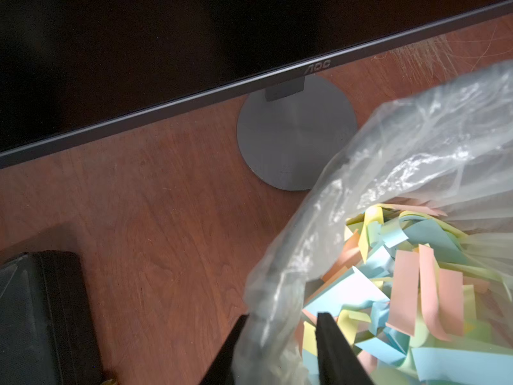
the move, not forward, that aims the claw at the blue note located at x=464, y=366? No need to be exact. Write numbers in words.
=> Right thirteen centimetres; down nine centimetres
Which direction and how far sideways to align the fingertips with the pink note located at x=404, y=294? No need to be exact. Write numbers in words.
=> Right nine centimetres
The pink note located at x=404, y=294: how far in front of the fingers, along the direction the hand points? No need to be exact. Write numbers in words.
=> Six centimetres
